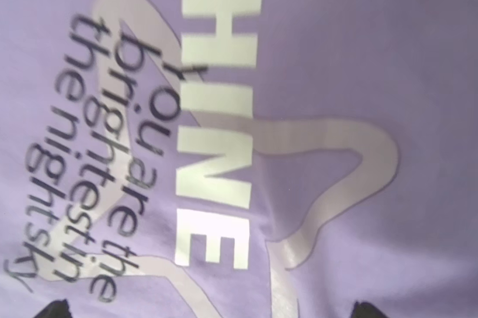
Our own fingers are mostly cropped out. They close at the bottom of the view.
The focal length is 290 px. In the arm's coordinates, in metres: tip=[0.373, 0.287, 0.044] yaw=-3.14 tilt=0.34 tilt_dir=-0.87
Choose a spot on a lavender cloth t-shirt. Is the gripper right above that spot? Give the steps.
Lavender cloth t-shirt: at (213, 112)
Going straight down, the gripper lands at: (222, 250)
Gap right in the picture ≈ -0.005 m
Gap up in the picture ≈ 0.057 m
Picture right, in the arm's axes = (cos(yaw), sin(yaw)) = (cos(-3.14), sin(-3.14)) = (-1.000, -0.002)
Picture up, in the arm's axes = (-sin(yaw), cos(yaw)) = (0.002, -1.000)
Move = gap right × picture right + gap up × picture up = -0.005 × (-1.000, -0.002) + 0.057 × (0.002, -1.000) = (0.005, -0.057) m
Goal = tip + move = (0.373, 0.287) + (0.005, -0.057) = (0.378, 0.230) m
Length of the move = √(0.005² + (-0.057)²) = 0.057 m
Lined up (within 0.02 m)? 0.057 ≥ 0.02, so no
